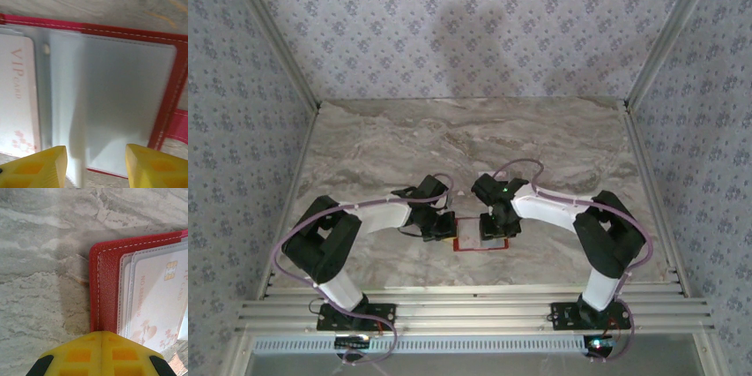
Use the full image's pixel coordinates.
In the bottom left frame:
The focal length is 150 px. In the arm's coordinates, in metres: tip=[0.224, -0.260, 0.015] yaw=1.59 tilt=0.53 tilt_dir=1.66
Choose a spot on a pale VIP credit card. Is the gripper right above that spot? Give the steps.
Pale VIP credit card: pixel (159, 293)
Where the gripper would land: (98, 335)
Gap right in the picture ≈ 0.038 m
Gap up in the picture ≈ 0.024 m
Picture right, in the arm's axes = (cos(yaw), sin(yaw)) = (cos(1.59), sin(1.59)) = (-0.019, 1.000)
Picture up, in the arm's axes = (-sin(yaw), cos(yaw)) = (-1.000, -0.019)
Move = gap right · picture right + gap up · picture up = 0.038 · (-0.019, 1.000) + 0.024 · (-1.000, -0.019) = (-0.025, 0.038) m
Goal = tip + move = (0.224, -0.260) + (-0.025, 0.038) = (0.199, -0.222) m
Length of the move = √((-0.025)² + 0.038²) = 0.045 m
Lined up (within 0.02 m)? 0.045 ≥ 0.02, so no
